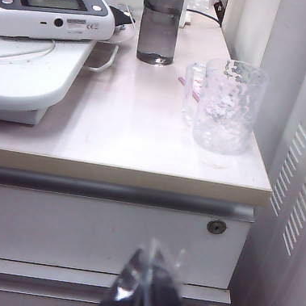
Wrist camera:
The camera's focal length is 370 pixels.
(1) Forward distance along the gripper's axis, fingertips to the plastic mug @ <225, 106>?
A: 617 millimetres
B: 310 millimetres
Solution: B
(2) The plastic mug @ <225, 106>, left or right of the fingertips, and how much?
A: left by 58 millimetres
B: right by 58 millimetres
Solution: B
